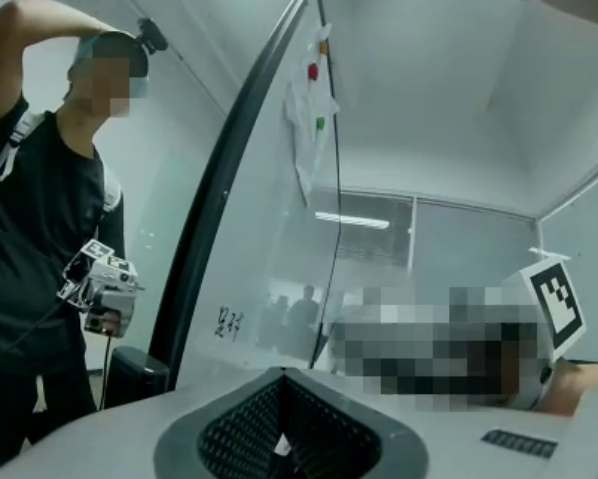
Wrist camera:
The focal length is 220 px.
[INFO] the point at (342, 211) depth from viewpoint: 2.08m
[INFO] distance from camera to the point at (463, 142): 2.00m
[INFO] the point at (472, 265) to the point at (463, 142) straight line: 1.28m
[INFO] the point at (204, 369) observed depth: 0.15m
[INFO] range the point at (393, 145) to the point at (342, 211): 0.91m
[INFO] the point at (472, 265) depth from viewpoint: 1.67m
